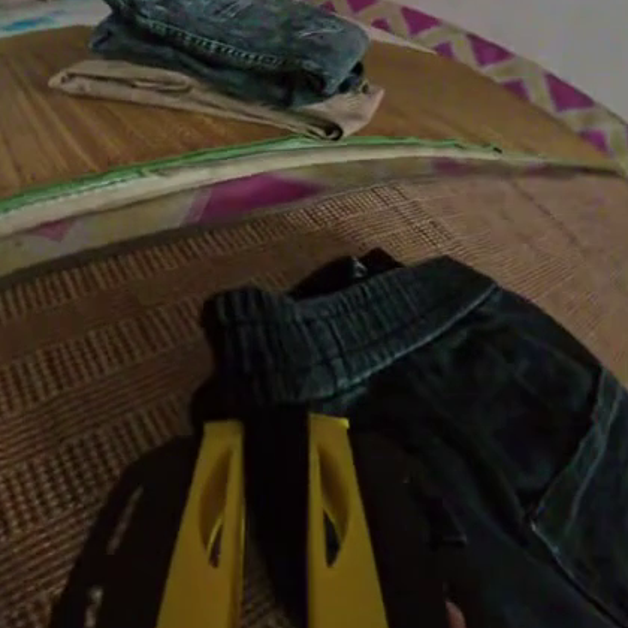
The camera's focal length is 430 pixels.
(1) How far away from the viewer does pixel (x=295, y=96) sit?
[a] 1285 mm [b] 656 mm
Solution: [b]
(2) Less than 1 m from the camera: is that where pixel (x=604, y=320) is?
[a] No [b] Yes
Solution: [b]
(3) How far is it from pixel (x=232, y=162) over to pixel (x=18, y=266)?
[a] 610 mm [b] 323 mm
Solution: [b]
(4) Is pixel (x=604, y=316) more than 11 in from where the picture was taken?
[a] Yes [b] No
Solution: [a]
